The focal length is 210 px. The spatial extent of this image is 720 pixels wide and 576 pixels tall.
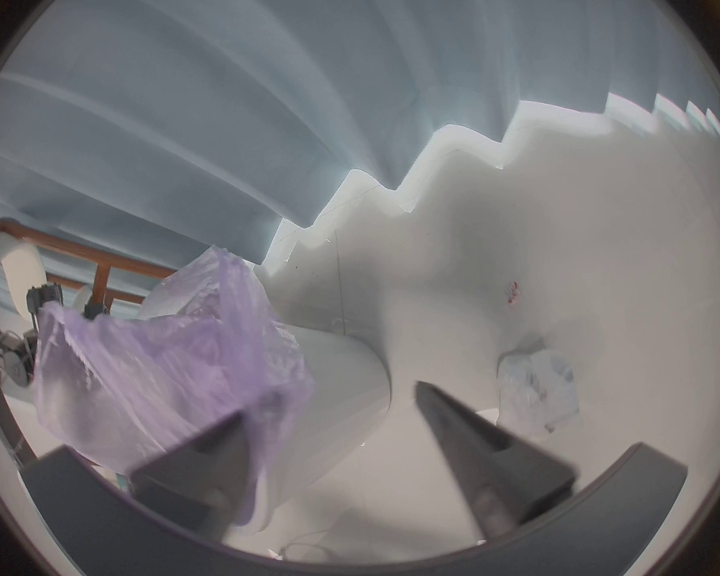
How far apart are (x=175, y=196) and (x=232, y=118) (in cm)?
21.6

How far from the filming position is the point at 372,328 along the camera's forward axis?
349 mm

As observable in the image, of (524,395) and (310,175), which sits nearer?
(524,395)

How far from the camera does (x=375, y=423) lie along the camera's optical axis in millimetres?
267

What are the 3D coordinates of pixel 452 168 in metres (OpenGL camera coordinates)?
(0.176, 0.224, -0.342)

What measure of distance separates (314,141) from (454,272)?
33.6 cm

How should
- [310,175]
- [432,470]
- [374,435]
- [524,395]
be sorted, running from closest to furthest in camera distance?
1. [524,395]
2. [432,470]
3. [374,435]
4. [310,175]

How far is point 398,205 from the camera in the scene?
385mm

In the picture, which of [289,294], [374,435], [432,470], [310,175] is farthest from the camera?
[289,294]

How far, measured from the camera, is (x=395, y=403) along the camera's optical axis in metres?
0.296

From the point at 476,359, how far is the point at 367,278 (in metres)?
0.223

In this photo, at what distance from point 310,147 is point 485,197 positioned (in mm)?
320

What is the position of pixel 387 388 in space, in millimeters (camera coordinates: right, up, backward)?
(41, -150, -291)

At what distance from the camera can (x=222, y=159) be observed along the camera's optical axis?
245 millimetres

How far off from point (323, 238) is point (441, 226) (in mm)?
264

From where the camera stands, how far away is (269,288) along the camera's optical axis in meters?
0.539

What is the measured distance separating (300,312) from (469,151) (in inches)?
19.01

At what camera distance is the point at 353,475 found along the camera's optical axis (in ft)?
0.951

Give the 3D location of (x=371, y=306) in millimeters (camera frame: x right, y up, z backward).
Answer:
(20, -31, -361)

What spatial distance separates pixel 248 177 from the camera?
0.948 ft

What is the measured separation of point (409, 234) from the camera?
35.7cm

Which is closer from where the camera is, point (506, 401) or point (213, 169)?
point (506, 401)
